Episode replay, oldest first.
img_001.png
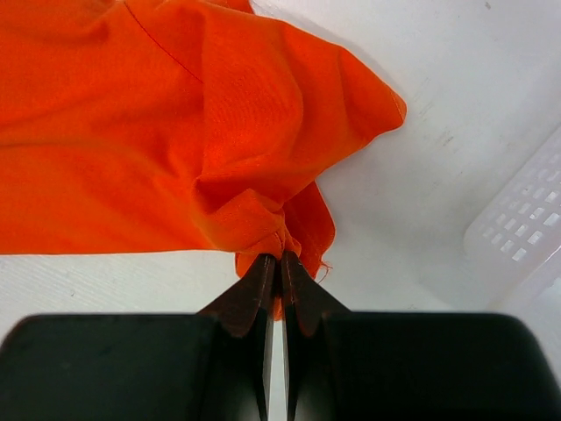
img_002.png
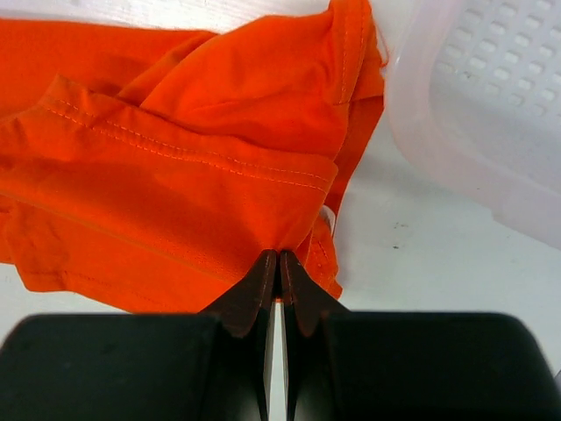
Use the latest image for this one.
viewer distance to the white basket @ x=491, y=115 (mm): 211
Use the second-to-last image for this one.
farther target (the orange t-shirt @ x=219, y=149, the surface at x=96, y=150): surface at x=96, y=150
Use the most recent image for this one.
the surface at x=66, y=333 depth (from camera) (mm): 33
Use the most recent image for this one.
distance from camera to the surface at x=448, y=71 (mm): 202
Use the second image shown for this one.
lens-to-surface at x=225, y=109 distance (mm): 193
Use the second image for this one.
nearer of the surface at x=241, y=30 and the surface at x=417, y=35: surface at x=417, y=35
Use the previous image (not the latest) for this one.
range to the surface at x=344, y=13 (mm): 193
